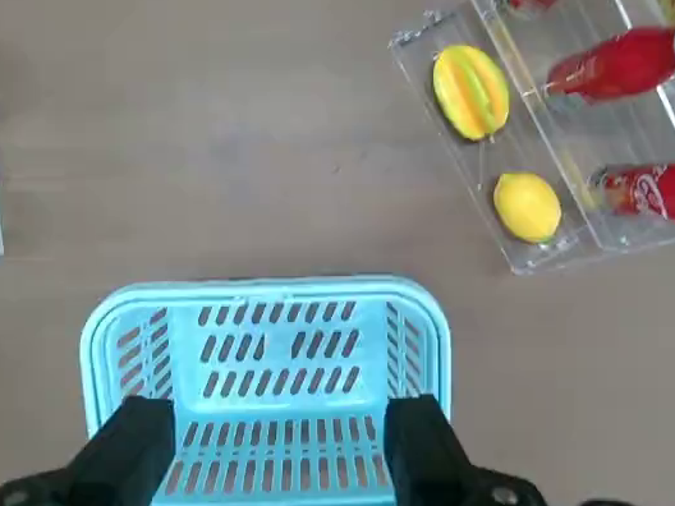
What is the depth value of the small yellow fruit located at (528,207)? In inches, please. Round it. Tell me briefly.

The small yellow fruit located at (528,207) appears at a camera distance of 21 in.

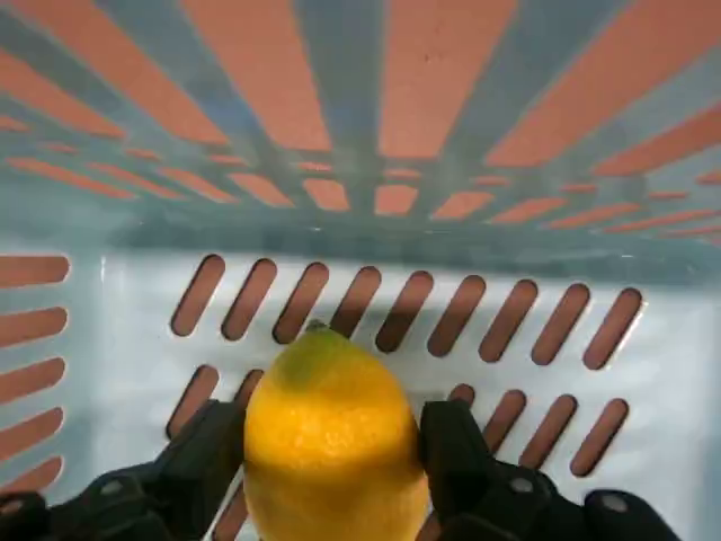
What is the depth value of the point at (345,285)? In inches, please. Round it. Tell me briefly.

The point at (345,285) appears at a camera distance of 7 in.

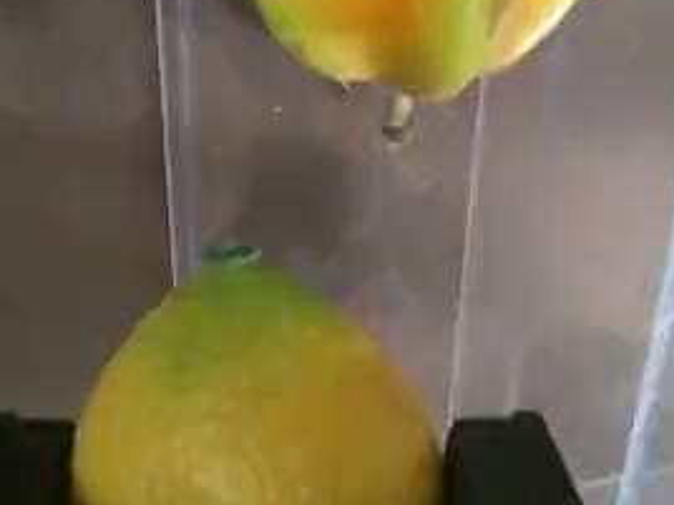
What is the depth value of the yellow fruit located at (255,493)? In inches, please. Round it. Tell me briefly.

The yellow fruit located at (255,493) appears at a camera distance of 5 in.

